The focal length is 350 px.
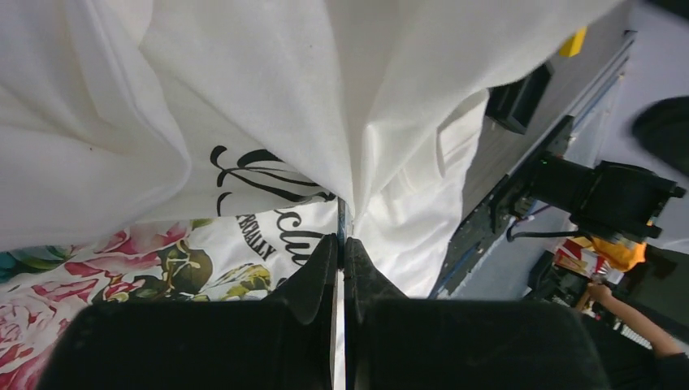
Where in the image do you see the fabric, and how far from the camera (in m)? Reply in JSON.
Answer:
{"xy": [268, 97], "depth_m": 0.130}

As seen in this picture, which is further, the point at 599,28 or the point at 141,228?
the point at 599,28

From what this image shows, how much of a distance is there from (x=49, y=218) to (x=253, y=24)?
0.318 ft

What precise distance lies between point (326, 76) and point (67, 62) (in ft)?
0.280

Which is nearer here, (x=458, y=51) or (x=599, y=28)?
(x=458, y=51)

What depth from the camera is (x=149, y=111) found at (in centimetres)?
12.1

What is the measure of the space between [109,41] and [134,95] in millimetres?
17

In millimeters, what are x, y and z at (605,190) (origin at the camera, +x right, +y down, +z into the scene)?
(302, -6, 401)

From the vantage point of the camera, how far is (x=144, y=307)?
0.033 metres

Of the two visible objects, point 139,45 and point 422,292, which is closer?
point 139,45

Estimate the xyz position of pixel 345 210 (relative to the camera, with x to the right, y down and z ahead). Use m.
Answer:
(0.000, 0.006, 0.143)

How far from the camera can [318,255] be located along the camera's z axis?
0.367ft

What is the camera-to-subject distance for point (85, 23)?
10.6 centimetres

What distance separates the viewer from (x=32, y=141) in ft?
0.367

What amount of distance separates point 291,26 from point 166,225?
0.331ft

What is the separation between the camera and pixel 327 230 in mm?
227

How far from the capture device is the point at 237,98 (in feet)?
0.425

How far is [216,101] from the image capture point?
12.9 centimetres
